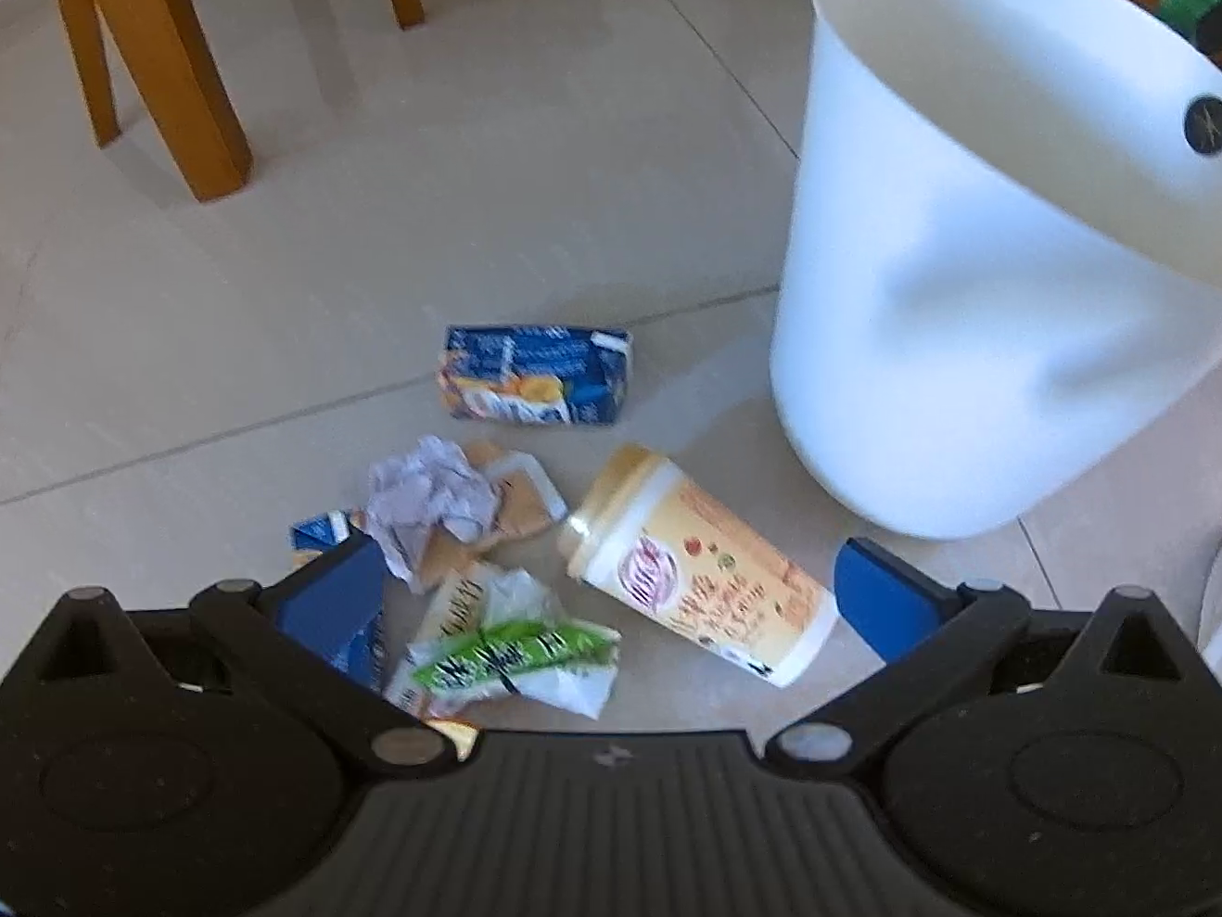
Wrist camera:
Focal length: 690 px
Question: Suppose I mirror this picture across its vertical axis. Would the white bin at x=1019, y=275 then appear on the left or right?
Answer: left

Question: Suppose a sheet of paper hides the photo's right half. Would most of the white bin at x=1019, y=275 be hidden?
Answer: yes

